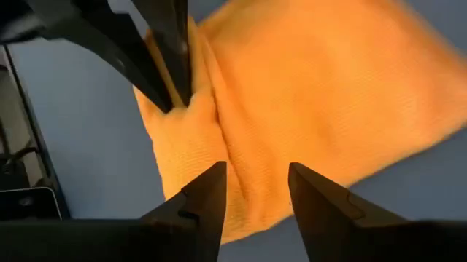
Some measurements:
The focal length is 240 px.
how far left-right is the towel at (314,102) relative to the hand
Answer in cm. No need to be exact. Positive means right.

4

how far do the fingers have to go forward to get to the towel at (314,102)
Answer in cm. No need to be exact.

5

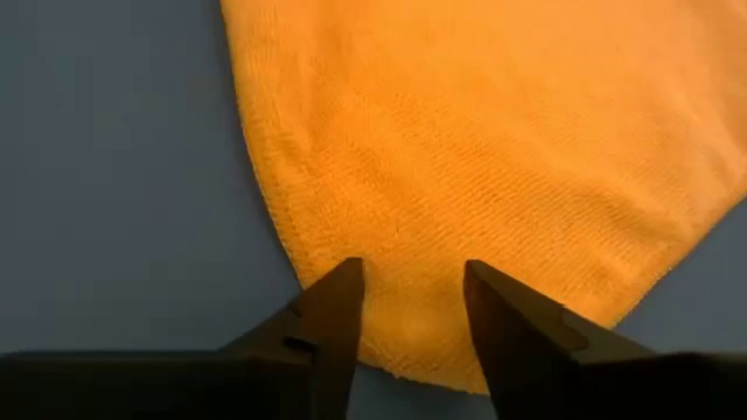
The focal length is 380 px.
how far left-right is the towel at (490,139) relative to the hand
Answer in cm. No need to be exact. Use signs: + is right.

3

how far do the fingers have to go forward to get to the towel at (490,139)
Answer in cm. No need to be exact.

5

